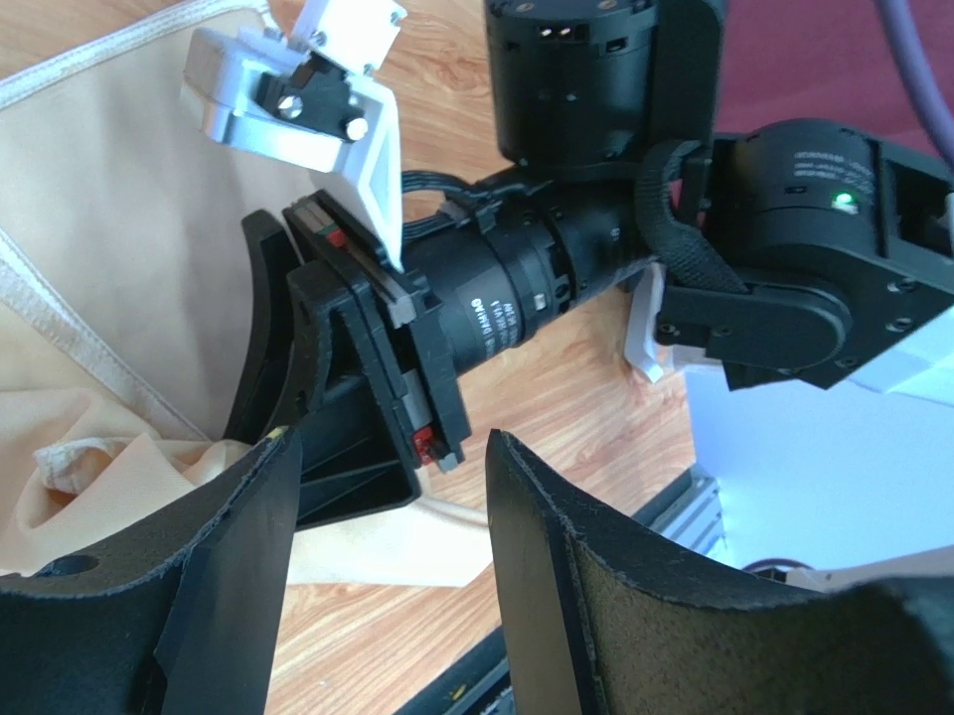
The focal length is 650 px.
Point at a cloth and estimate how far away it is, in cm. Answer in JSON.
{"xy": [53, 329], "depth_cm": 22.2}
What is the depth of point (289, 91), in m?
0.158
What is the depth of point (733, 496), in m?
0.785
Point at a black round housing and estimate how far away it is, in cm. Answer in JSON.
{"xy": [569, 46], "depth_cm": 17.2}
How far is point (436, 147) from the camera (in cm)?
40.8
